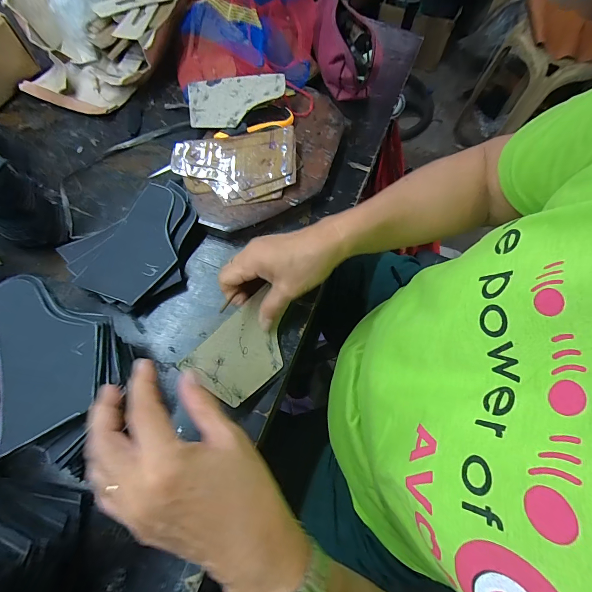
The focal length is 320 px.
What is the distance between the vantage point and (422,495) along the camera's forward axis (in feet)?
0.696

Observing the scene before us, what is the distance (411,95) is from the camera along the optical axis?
148.0 cm

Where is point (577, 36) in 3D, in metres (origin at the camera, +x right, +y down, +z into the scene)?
(0.934, -0.862, 1.071)

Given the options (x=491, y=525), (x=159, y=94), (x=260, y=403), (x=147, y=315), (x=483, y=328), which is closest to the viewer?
(x=491, y=525)

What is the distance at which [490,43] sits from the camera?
4.549ft

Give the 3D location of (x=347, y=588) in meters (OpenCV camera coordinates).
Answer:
(0.036, 0.202, 0.223)

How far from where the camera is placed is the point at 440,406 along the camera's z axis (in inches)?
8.93

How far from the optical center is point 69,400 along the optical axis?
259 mm

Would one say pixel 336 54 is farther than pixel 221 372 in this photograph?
Yes

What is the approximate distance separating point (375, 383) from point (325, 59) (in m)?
0.454

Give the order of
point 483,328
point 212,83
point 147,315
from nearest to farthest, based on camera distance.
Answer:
1. point 483,328
2. point 147,315
3. point 212,83

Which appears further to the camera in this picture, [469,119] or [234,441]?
[469,119]

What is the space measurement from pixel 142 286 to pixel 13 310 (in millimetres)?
107

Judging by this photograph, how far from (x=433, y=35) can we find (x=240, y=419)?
1822mm

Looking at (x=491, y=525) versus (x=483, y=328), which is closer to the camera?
(x=491, y=525)

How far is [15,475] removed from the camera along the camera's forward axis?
282 mm

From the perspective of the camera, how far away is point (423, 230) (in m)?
0.337

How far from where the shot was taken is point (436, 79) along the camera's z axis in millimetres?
1565

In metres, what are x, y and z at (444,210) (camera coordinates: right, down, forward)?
(0.150, -0.087, 0.327)

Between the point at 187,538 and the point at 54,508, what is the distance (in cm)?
17.8

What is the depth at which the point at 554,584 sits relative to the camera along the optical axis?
146 millimetres

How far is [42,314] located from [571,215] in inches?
15.73

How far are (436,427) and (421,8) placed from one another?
1.677 metres
